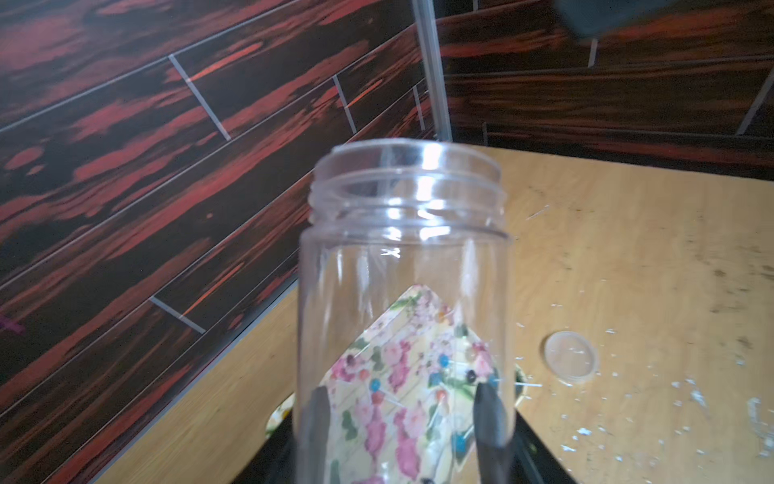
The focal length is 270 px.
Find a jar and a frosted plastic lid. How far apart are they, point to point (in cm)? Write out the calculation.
Jar: at (401, 271), depth ≈ 6.0 cm
Frosted plastic lid: at (568, 351), depth ≈ 33.4 cm
Difference across the image ≈ 24.1 cm
Depth difference = 33.4 - 6.0 = 27.4 cm
Total distance = sqrt(difference across the image^2 + depth difference^2) = sqrt(24.1^2 + 27.4^2) = 36.5 cm
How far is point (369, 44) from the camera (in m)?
0.557
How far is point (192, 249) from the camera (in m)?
0.423
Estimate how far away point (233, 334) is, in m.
0.510
